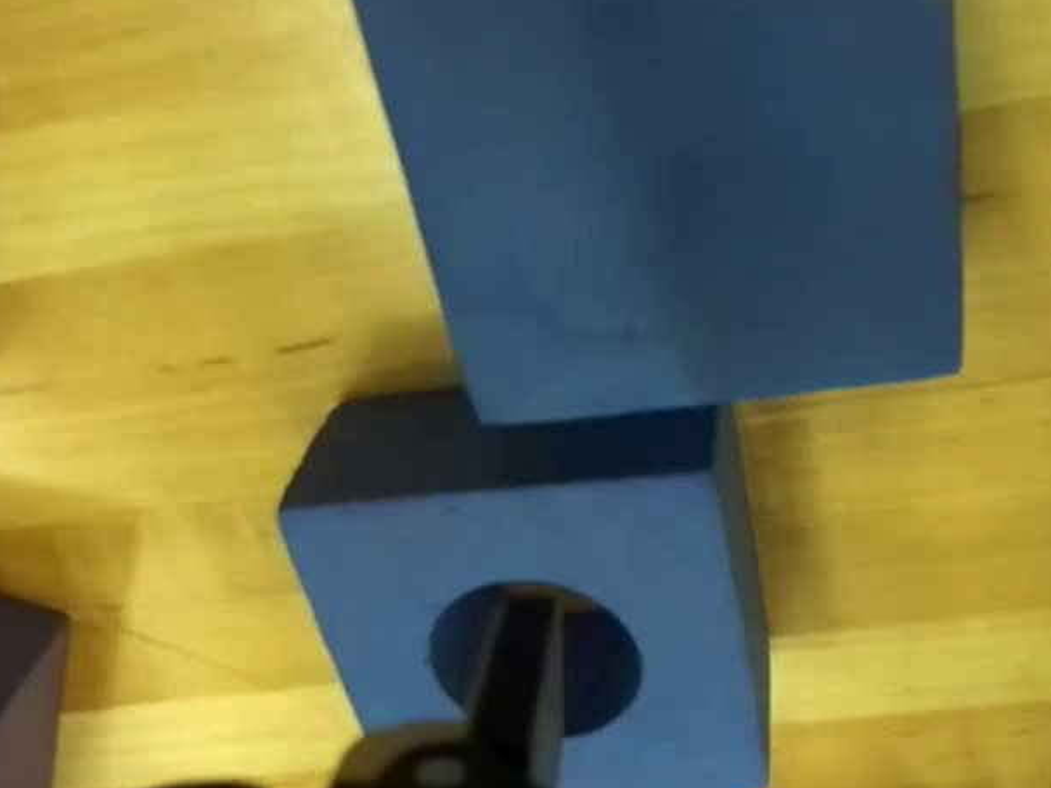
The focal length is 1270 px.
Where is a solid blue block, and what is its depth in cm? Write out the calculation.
Location: (664, 40)
Edge pixels: (401, 154), (956, 122)
Span in the image = √((956 - 401)² + (154 - 122)²) = 556 px
Actual span ≈ 7.4 cm
Depth = focal length · actual span / span in the image = 1270 · 7.4 / 556 = 16.9 cm
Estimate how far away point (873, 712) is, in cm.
27.5
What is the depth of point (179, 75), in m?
0.204
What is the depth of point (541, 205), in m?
0.177
